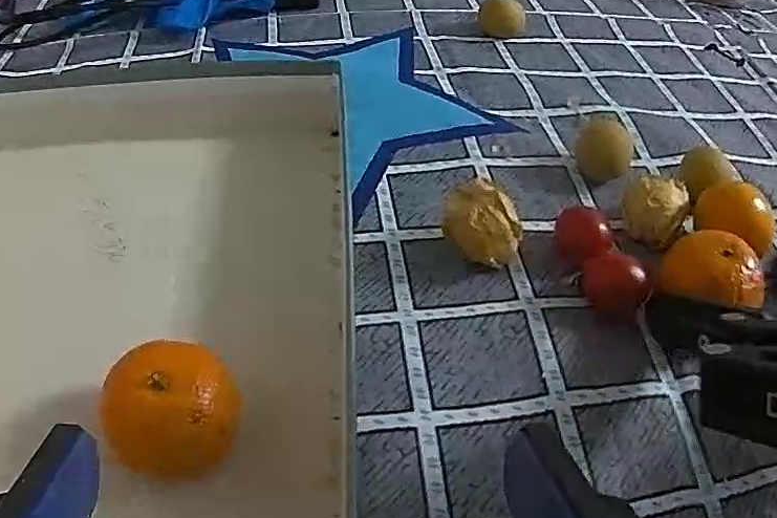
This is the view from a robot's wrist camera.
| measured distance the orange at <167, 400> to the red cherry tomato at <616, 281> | 14.7 cm |
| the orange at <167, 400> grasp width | 3.7 cm |
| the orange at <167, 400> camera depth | 15.7 cm |
